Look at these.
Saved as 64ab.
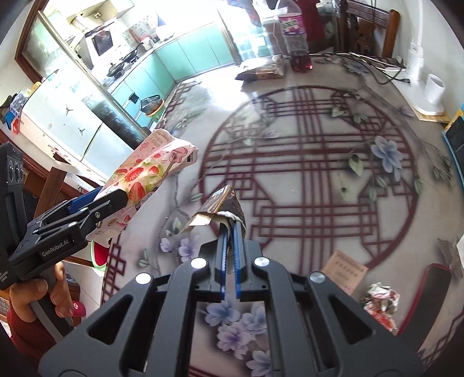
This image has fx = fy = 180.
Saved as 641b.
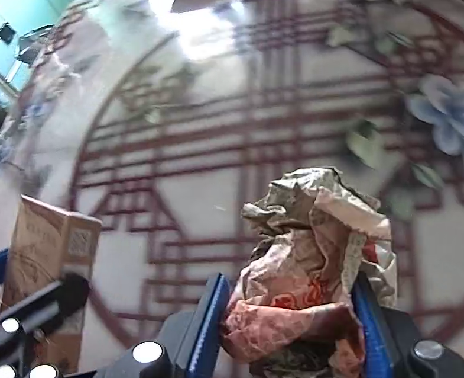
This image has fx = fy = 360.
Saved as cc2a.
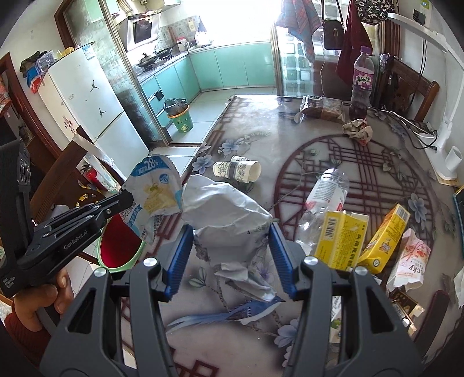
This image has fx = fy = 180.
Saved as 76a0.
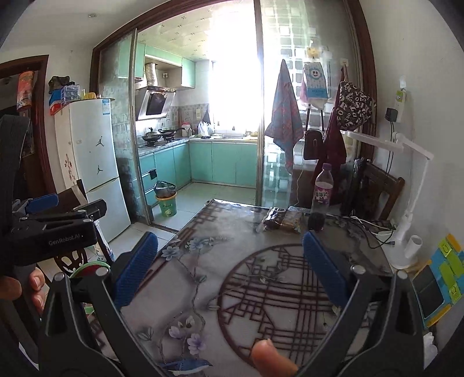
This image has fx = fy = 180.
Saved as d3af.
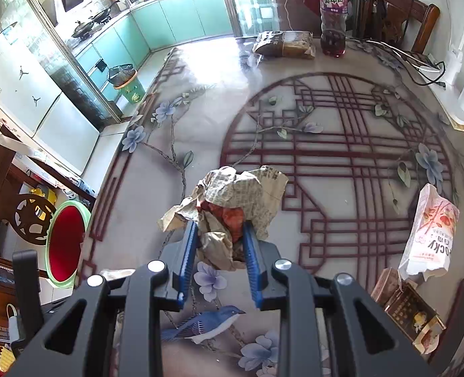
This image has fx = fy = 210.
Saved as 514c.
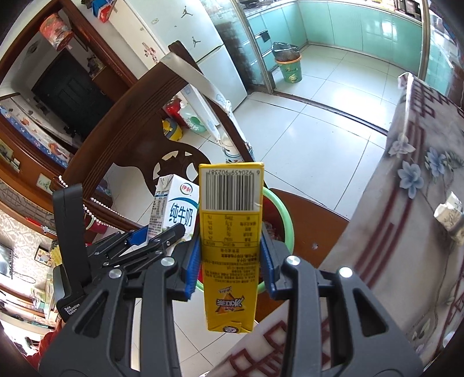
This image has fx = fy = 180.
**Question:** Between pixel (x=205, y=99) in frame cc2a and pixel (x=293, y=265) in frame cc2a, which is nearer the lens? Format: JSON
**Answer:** {"result": "pixel (x=293, y=265) in frame cc2a"}

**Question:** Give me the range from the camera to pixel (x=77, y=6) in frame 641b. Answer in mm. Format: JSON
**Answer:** {"result_mm": 619}

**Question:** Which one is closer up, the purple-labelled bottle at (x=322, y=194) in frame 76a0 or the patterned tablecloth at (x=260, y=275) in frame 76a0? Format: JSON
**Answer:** {"result": "patterned tablecloth"}

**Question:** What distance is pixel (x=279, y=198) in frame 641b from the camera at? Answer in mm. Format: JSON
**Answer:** {"result_mm": 123}

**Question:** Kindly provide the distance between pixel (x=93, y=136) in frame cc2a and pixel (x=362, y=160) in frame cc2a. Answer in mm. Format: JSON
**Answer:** {"result_mm": 1756}

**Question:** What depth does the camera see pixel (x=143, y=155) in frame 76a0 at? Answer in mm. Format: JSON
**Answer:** {"result_mm": 1963}

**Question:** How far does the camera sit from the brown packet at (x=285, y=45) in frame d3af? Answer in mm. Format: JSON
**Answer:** {"result_mm": 373}

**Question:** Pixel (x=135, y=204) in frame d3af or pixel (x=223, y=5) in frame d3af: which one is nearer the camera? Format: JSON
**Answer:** {"result": "pixel (x=135, y=204) in frame d3af"}

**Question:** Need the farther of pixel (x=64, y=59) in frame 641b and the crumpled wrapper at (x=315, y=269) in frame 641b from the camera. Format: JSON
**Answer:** {"result": "pixel (x=64, y=59) in frame 641b"}

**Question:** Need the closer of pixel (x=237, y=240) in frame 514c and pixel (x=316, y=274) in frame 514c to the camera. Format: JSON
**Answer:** {"result": "pixel (x=316, y=274) in frame 514c"}

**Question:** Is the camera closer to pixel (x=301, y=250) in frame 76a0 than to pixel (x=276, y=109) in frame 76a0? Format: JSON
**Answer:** {"result": true}

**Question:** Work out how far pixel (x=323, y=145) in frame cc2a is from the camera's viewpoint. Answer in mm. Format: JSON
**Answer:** {"result_mm": 411}

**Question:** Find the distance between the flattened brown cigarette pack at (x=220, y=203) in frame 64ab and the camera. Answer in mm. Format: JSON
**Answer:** {"result_mm": 133}

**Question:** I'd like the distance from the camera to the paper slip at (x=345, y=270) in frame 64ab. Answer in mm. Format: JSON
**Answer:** {"result_mm": 174}

